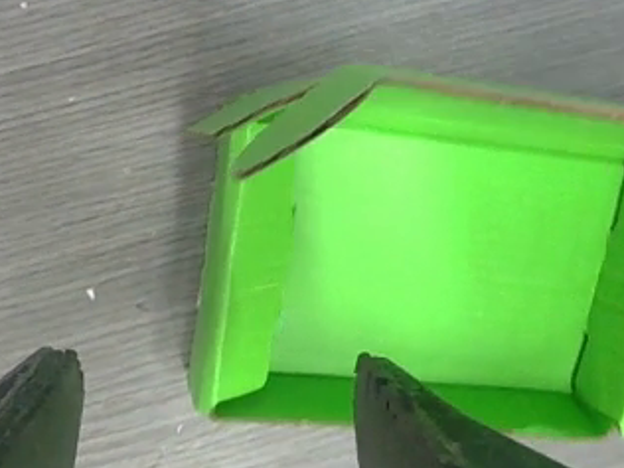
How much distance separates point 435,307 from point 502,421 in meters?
0.04

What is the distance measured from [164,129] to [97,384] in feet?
0.25

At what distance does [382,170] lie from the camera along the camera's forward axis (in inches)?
8.80

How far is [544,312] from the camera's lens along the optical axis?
0.807 ft

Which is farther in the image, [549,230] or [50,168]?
[549,230]

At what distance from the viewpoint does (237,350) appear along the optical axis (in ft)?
0.67

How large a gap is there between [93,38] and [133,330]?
0.266 feet

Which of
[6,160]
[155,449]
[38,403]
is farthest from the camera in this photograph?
[155,449]

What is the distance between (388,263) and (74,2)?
0.11 m

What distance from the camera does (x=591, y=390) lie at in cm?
24.7

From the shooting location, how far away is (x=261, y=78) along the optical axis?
21.1 centimetres

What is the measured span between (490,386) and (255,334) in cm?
8.4

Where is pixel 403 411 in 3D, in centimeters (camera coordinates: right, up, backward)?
(1.3, -2.5, -10.9)

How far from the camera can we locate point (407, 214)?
228mm

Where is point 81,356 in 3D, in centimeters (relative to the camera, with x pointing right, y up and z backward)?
(-6.6, -3.5, -21.7)

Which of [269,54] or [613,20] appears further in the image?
[613,20]

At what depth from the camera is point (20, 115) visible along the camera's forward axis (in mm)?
198

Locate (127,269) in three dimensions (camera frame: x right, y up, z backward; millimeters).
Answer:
(-52, -10, -214)

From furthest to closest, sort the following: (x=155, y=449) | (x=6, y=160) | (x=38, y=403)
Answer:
1. (x=155, y=449)
2. (x=6, y=160)
3. (x=38, y=403)

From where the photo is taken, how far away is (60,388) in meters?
0.13

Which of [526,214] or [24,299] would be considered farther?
[526,214]

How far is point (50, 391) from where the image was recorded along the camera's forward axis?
119mm

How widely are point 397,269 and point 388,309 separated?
1.2 cm
